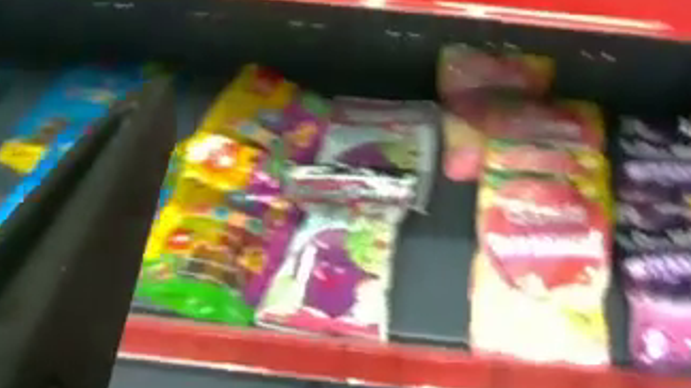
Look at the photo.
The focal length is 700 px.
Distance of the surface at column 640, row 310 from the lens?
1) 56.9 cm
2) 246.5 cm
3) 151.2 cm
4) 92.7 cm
1

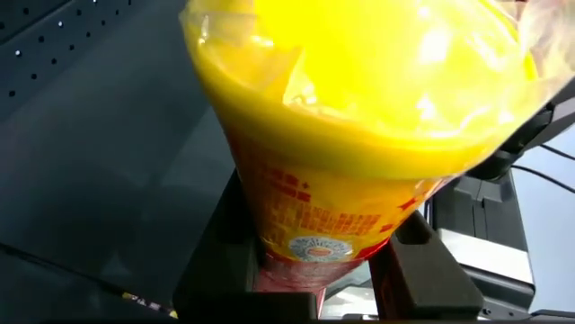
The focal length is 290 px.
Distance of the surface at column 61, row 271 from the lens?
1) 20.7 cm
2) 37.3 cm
1

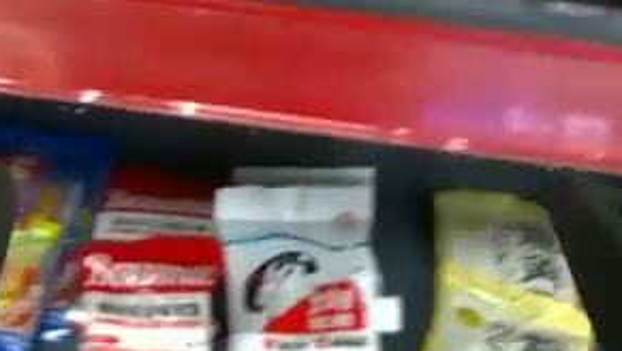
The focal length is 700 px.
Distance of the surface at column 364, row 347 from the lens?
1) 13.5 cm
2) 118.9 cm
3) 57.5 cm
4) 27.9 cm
3

